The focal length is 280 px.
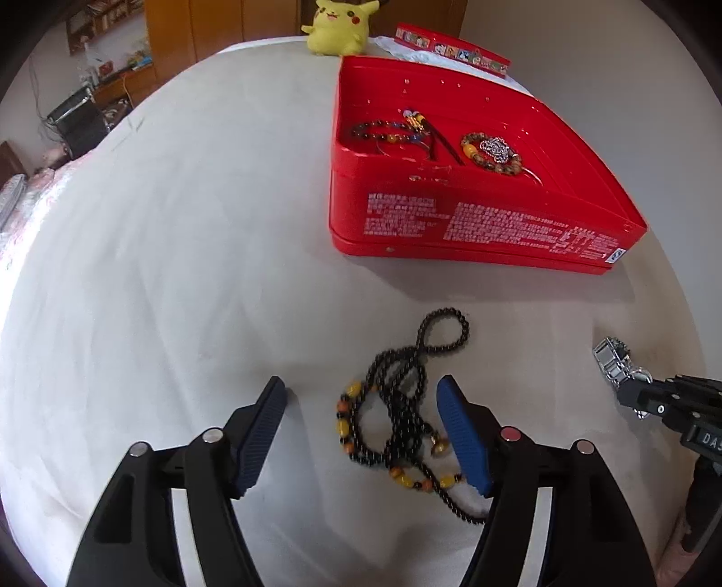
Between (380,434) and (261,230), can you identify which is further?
(261,230)

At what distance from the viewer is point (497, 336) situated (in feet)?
0.472

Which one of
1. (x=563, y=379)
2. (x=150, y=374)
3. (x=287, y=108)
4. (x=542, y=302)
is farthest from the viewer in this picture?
(x=287, y=108)

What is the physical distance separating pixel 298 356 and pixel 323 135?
0.664 ft

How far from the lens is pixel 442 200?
121 mm

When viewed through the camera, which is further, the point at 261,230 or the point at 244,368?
the point at 261,230

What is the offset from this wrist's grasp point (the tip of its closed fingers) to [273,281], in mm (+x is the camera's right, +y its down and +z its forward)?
(-47, -49, 14)

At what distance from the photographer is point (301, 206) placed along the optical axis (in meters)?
0.172

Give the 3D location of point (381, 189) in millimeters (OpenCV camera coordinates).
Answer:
(9, -52, 115)

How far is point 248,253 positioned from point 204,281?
0.101 ft

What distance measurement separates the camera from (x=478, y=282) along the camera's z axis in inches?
6.25

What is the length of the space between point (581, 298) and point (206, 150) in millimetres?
349

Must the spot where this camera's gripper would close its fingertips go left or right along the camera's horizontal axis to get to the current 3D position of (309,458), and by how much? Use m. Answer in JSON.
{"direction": "left", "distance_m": 0.022}

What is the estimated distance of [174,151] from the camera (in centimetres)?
20.0

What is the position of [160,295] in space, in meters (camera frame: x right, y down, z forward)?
(-0.119, -0.007, 0.133)

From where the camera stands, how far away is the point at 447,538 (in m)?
0.092

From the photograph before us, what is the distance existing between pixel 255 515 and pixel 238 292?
11.3 centimetres

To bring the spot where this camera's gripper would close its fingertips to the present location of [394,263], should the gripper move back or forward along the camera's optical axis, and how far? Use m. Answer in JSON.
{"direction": "forward", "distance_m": 0.028}

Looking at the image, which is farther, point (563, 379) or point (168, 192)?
point (168, 192)

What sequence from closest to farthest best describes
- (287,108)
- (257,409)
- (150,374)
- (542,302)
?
(257,409)
(150,374)
(542,302)
(287,108)

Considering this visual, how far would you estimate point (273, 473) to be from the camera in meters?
0.101

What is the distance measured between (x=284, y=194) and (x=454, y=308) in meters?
0.134

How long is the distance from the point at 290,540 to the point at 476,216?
0.179 m

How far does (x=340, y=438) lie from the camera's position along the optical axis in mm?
112

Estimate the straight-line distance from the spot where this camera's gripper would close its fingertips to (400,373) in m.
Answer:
0.020

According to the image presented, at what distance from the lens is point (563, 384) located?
0.133 m

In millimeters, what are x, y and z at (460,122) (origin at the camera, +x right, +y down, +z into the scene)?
(119, -222, 263)
